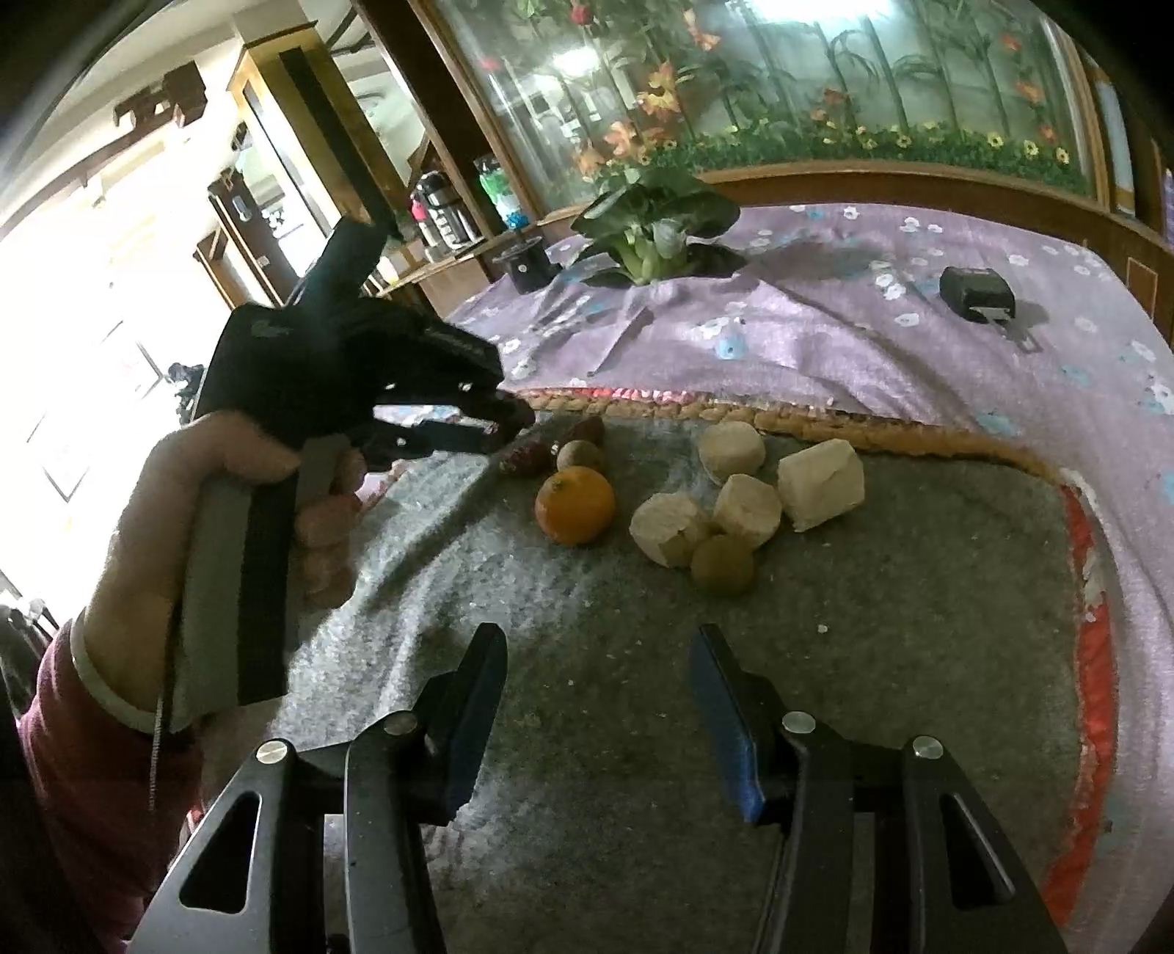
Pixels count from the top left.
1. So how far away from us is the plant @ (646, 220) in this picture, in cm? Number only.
33
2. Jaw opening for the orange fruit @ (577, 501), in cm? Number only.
3
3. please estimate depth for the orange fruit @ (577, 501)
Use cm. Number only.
18
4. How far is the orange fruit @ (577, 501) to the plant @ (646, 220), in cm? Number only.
30
